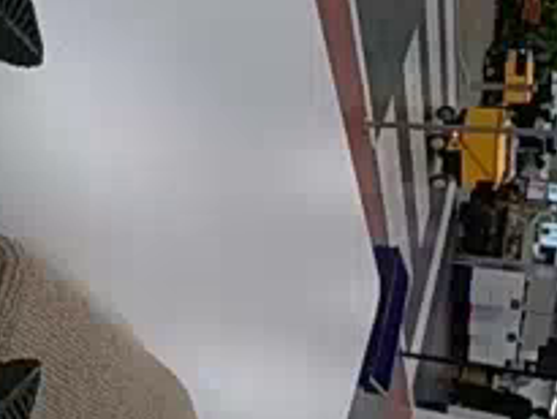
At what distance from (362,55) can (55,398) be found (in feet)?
11.417

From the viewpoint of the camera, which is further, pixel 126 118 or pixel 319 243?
pixel 319 243

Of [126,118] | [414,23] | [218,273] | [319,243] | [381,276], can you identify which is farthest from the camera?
[414,23]

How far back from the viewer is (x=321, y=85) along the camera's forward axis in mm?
566

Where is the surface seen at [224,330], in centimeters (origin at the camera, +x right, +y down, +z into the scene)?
(-3.9, 8.7, 42.3)

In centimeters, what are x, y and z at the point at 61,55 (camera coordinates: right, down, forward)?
(-9.5, -6.7, 25.7)

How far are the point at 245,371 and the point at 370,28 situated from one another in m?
3.432

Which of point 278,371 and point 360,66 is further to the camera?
point 360,66

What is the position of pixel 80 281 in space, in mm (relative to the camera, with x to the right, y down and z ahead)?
(-95, 34, 280)

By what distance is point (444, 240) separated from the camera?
6924 millimetres

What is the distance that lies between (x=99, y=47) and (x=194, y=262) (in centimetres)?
15.2

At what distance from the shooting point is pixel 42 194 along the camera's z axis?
10.00 inches

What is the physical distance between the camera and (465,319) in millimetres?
8215

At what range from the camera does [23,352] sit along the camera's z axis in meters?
0.218

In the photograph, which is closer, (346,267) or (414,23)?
(346,267)

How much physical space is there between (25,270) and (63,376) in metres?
0.049

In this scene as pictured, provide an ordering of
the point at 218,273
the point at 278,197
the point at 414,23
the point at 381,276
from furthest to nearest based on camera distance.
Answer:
the point at 414,23
the point at 381,276
the point at 278,197
the point at 218,273

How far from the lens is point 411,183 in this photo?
498.9cm

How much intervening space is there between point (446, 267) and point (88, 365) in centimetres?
756.7

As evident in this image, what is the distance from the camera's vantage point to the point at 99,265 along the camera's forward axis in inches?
11.53

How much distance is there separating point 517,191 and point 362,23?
535.2 cm

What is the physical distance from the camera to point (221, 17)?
0.381 m

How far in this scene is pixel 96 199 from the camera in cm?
28.6
